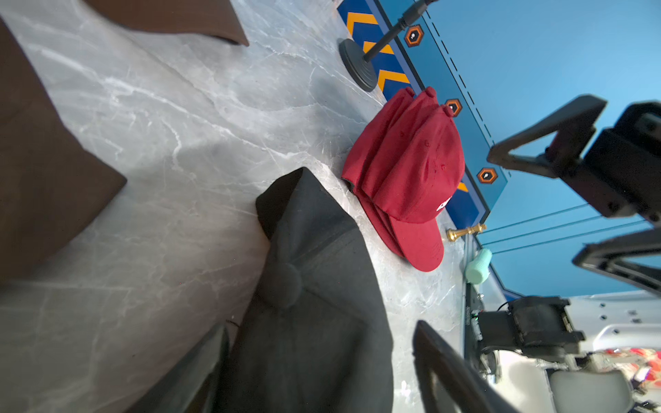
How far across, left or right, is the red cap from the jaws? (in centimetres) Number only. Count right as positive. Answer: 10.1
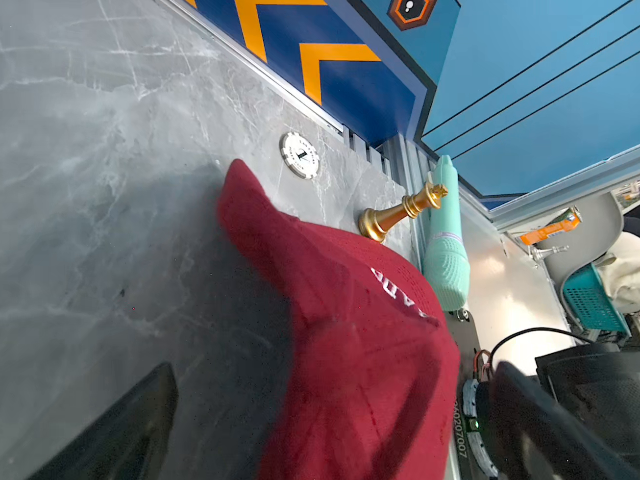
How far across, left or right, is the red COLORADO cap from the jaws? (in centimetres) Number only. Positive means right. Answer: 0.6
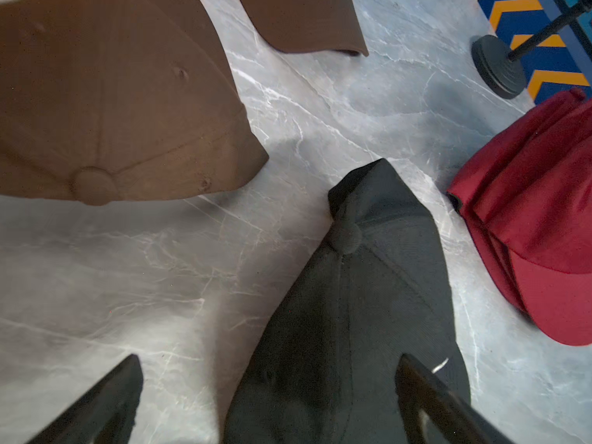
How far across, left or right, is the red cap @ <550, 191> from the jaws? (in centimetres) Number only. Use signs: + is right. Answer: 27.2
